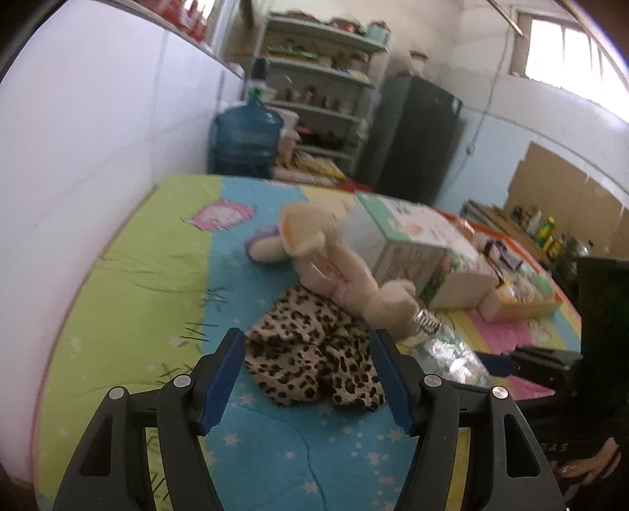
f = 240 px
In the comparison between the leopard cloth seen at (315,362) and the surface at (393,87), the closer to the camera is the leopard cloth seen at (315,362).
The surface at (434,87) lies at roughly 134.1 centimetres from the camera.
From the viewpoint of this photo, the surface at (367,426) is 12.4 centimetres away.
The z-distance from the camera to the surface at (479,340) is 19.9 centimetres.
Along the camera's viewing axis, the surface at (389,87) is 165.0 centimetres out.
In this image, the depth of the surface at (470,100) is roughly 148.7 centimetres.
